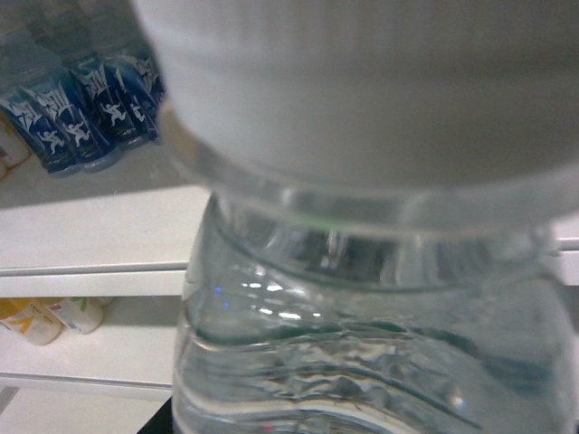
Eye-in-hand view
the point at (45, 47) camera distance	494 mm
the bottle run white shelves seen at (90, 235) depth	440 mm
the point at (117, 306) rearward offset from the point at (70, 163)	181 mm
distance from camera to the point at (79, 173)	599 mm
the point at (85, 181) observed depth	568 mm
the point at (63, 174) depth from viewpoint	598 mm
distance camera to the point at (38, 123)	548 mm
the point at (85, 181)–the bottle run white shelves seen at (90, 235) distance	174 mm
